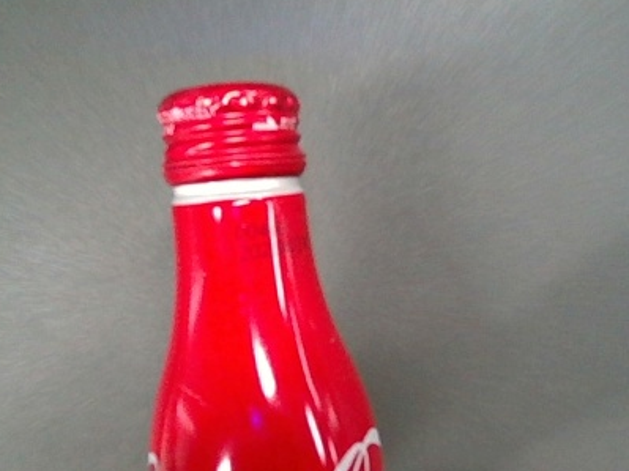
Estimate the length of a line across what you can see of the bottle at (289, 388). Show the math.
True size ≈ 3.8 cm
Edges: (160, 388), (361, 388)
Size in pixels = 361 − 160 = 201 px
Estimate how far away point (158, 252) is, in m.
0.187
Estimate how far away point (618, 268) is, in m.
0.183
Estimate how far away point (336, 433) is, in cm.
10.8
